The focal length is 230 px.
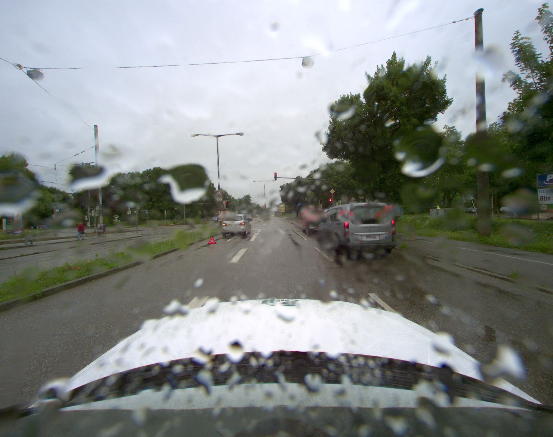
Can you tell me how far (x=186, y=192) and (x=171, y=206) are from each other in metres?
10.8

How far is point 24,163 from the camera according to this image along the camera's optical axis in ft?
168

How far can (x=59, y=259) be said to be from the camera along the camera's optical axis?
239 inches

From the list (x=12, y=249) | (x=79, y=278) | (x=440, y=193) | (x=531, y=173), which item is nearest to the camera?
(x=79, y=278)

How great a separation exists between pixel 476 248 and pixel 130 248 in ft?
41.7

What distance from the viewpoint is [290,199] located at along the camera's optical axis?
6446 centimetres

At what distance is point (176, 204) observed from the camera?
70462 mm

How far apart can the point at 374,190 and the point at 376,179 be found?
1586mm

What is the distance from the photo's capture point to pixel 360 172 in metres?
18.1

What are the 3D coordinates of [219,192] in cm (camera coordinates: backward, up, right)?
(-2418, 275, -611)

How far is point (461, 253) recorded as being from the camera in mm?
7332

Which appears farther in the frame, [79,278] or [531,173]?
[531,173]

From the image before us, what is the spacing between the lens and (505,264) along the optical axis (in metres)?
5.36

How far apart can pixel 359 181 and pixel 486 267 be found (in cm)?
1327

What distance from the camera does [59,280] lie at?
5.09m

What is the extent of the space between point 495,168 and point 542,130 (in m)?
13.0

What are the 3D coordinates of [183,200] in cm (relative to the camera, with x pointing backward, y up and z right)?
(-7237, 565, -2971)

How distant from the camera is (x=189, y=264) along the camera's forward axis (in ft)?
35.3

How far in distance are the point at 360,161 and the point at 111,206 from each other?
60.0m

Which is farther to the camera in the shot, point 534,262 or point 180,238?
point 180,238

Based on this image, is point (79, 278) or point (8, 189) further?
point (8, 189)

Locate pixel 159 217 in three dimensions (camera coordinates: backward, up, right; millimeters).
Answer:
(-66893, 497, -34596)

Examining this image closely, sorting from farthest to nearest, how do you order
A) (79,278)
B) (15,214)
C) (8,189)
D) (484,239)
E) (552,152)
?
(8,189), (15,214), (484,239), (552,152), (79,278)
